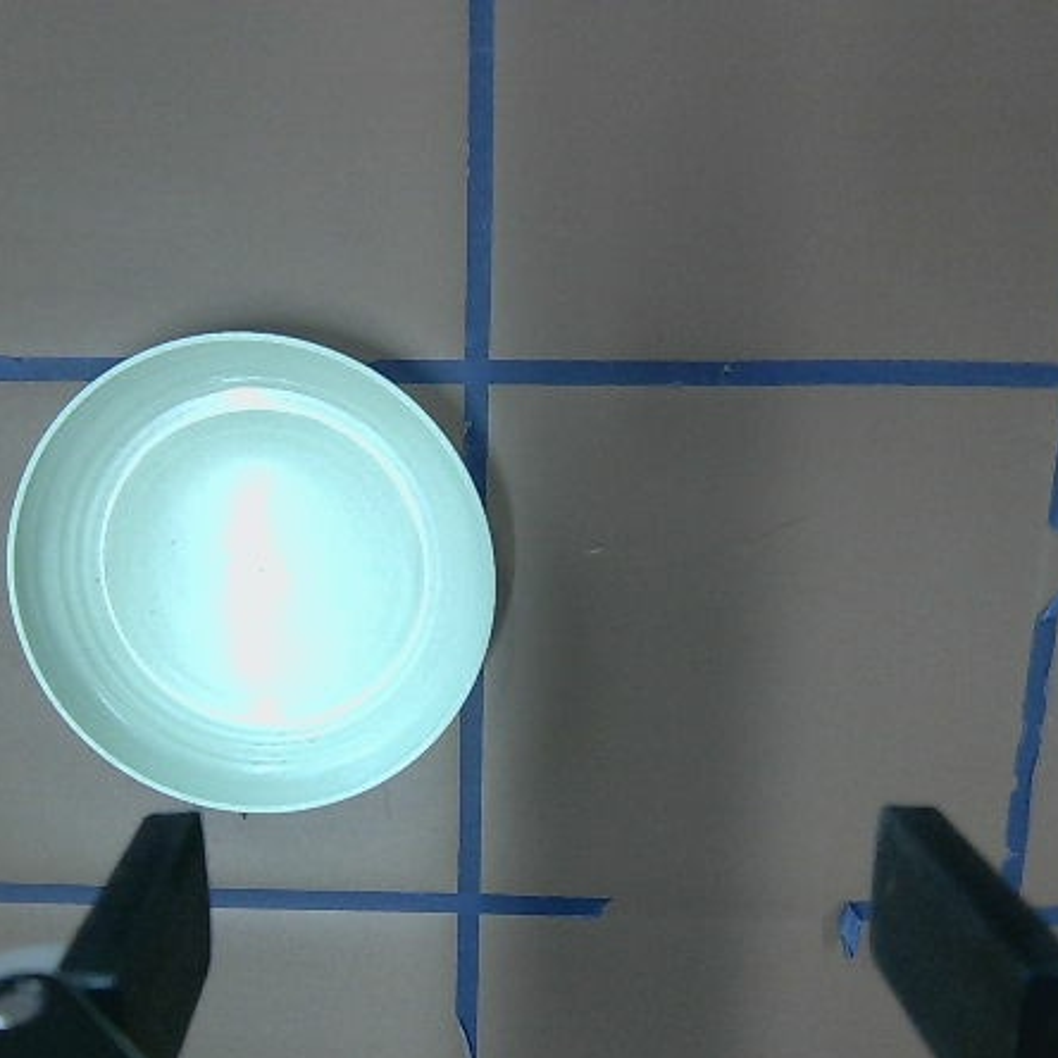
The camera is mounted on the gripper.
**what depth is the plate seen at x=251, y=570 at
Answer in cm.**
46.4 centimetres

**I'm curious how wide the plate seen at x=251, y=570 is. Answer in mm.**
196 millimetres

